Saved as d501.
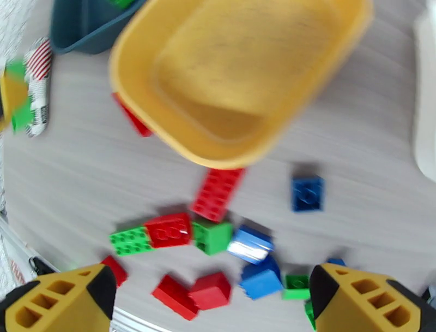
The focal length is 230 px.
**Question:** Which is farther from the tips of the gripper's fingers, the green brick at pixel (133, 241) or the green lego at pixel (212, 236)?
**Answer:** green brick

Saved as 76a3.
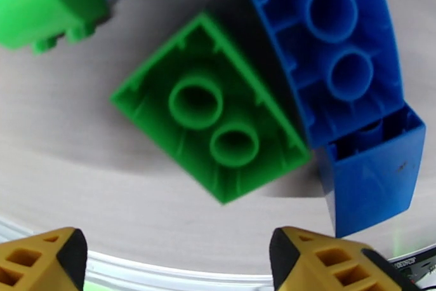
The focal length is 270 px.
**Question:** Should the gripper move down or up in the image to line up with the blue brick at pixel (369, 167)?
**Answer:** up

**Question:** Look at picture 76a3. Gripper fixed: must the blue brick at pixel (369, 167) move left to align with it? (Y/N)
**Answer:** Y

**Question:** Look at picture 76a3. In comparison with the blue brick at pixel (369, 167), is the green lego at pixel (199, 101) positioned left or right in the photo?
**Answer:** left

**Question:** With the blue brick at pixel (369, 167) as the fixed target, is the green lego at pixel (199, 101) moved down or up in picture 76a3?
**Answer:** down

